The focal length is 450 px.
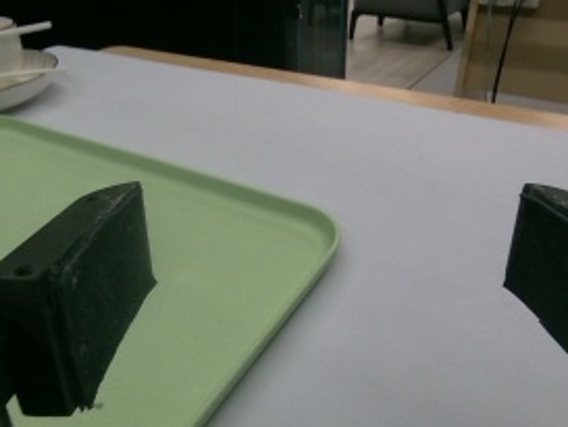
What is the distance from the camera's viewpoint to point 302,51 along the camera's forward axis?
186.7 centimetres

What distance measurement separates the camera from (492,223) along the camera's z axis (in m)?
0.28

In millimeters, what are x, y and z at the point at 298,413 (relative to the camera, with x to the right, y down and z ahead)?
(6, 80, 180)

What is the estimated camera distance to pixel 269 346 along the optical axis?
8.23 inches

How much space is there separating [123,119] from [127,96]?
68mm

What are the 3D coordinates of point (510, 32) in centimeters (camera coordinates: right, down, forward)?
(71.1, -56.8, 138.9)

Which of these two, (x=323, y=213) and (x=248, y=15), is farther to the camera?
(x=248, y=15)

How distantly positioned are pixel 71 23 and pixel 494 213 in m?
1.21

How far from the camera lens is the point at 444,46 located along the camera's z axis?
3.37m

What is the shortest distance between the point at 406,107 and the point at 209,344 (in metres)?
0.34

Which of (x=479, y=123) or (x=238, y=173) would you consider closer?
(x=238, y=173)

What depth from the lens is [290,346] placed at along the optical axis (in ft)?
0.68

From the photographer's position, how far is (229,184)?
1.011 feet

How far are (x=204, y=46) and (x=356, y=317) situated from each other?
1.51m

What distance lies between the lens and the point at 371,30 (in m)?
3.95

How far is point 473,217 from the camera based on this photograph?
286mm

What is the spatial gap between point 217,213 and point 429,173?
0.528 ft

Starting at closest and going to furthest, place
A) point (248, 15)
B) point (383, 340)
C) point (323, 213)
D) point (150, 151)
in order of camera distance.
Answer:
point (383, 340) → point (323, 213) → point (150, 151) → point (248, 15)

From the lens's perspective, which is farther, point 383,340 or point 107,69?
point 107,69

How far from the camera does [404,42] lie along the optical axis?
11.518 feet

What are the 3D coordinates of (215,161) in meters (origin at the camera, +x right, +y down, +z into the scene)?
(-0.055, -0.042, 0.367)

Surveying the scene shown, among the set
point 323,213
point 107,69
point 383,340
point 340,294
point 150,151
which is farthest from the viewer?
point 107,69

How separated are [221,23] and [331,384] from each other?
160.0cm
